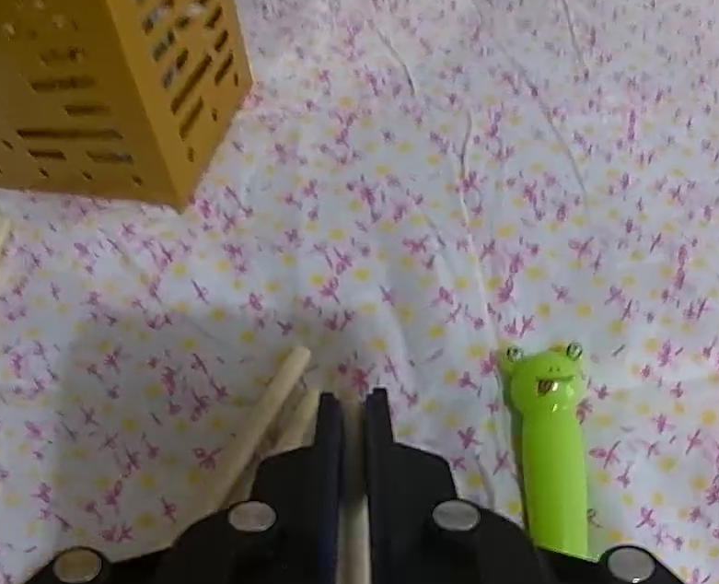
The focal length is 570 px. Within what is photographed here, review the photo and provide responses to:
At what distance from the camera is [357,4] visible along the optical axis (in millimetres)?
253

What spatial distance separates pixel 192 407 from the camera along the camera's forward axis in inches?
6.03

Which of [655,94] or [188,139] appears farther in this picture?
[655,94]

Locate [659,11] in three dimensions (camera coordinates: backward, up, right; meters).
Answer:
(-0.240, 0.144, 0.159)

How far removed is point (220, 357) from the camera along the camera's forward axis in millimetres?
161

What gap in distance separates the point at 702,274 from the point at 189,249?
168 mm

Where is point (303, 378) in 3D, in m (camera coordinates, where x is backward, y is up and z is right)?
(-0.156, -0.024, -0.015)

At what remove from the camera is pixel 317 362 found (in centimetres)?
15.7

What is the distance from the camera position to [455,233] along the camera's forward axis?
0.176m

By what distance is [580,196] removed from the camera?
18.0cm

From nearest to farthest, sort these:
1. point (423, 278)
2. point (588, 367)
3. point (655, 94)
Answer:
point (588, 367)
point (423, 278)
point (655, 94)

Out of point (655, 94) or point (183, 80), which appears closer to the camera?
point (183, 80)

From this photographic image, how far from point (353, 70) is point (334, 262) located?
0.098 meters

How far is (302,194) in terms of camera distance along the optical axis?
0.625 ft

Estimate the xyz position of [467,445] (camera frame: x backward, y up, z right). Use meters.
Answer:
(-0.141, -0.040, 0.028)

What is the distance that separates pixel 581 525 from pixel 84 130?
0.188 meters

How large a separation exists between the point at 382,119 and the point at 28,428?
0.165 m

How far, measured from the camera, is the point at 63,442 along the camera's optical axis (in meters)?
0.148

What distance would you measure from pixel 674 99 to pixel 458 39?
0.099 meters

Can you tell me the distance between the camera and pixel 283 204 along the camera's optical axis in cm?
18.9

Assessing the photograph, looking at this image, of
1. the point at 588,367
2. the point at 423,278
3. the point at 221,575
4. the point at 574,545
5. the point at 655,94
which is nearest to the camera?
the point at 221,575

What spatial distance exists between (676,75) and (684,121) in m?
0.032

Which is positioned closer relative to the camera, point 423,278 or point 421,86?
point 423,278
